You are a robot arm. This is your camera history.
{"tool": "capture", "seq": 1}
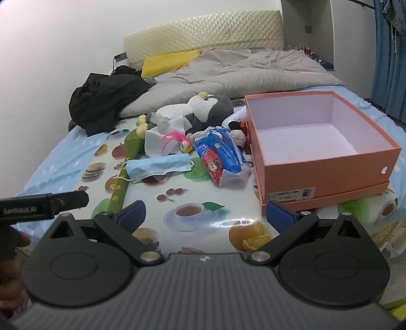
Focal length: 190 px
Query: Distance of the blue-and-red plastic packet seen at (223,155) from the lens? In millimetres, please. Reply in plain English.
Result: Close to 423 millimeters.
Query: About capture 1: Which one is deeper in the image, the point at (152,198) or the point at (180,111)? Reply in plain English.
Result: The farther one is the point at (180,111).
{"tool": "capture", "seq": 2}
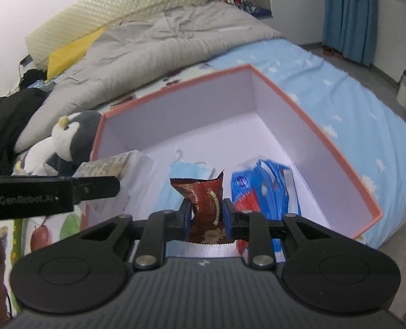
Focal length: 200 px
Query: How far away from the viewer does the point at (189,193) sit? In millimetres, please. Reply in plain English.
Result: 143 millimeters from the camera.
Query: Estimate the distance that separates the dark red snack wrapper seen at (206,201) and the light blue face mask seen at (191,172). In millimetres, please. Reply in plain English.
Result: Just about 217 millimeters.
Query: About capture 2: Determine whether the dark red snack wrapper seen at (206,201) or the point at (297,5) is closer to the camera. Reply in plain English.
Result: Going with the dark red snack wrapper seen at (206,201).
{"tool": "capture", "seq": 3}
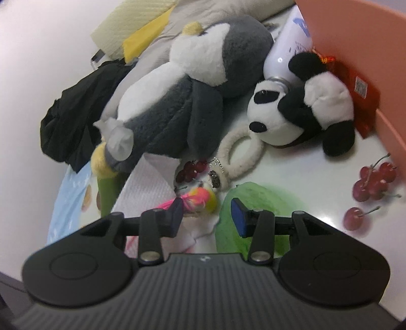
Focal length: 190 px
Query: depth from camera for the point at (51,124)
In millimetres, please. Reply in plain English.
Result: Approximately 504 millimeters.
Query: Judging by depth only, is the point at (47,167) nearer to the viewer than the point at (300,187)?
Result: Nope
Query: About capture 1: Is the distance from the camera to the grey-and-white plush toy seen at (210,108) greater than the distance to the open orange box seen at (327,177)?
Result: Yep
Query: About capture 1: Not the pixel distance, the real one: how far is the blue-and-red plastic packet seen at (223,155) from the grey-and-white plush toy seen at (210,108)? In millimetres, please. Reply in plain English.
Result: Best guess: 206 millimeters.
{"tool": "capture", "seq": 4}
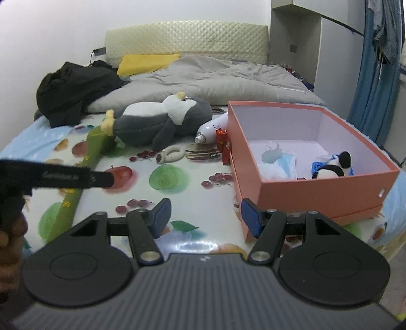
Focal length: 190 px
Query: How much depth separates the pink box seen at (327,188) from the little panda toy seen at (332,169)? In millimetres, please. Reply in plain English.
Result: My estimate is 87 millimeters.
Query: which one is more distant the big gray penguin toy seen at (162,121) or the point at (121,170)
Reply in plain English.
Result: It would be the big gray penguin toy seen at (162,121).
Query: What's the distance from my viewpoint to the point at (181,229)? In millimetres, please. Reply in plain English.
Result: 288 millimeters, roughly.
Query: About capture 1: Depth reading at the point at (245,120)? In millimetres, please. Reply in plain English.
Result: Close to 580 millimeters.
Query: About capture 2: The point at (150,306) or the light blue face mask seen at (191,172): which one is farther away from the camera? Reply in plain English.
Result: I'd go with the light blue face mask seen at (191,172).
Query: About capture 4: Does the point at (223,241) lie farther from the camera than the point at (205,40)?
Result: Nope
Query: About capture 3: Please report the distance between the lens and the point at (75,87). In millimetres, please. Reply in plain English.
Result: 611 millimeters.
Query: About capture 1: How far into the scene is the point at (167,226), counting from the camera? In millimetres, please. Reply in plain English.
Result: Approximately 355 millimeters.
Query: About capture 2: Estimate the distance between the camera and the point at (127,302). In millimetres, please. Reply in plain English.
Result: Roughly 39 millimeters from the viewpoint.
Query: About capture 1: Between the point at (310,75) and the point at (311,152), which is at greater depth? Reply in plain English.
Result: The point at (310,75) sits farther back.
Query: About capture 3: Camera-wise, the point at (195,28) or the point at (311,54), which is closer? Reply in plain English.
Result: Closer: the point at (311,54)
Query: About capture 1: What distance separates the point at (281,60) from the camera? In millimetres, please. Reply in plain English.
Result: Depth: 1153 millimeters.
